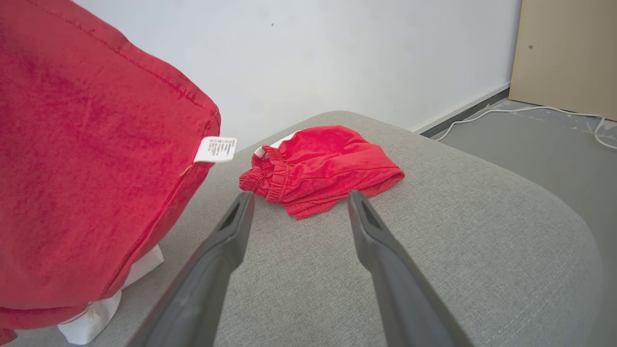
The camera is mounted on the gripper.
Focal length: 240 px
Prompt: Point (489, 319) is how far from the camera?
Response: That's 16 cm.

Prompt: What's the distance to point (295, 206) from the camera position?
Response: Approximately 27 cm.

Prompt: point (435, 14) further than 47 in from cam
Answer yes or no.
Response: no

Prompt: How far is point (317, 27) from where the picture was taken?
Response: Roughly 60 cm.

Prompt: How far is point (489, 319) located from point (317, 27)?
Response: My estimate is 66 cm.

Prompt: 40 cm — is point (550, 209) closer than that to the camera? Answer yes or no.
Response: yes

